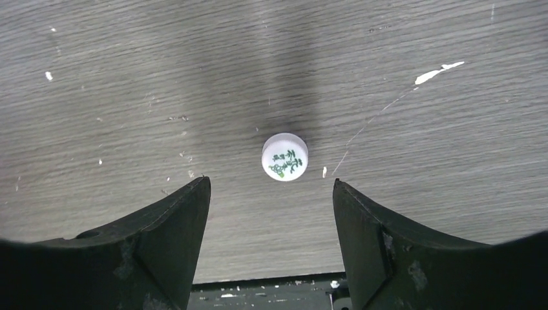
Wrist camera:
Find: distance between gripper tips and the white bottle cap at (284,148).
About 3.3 centimeters
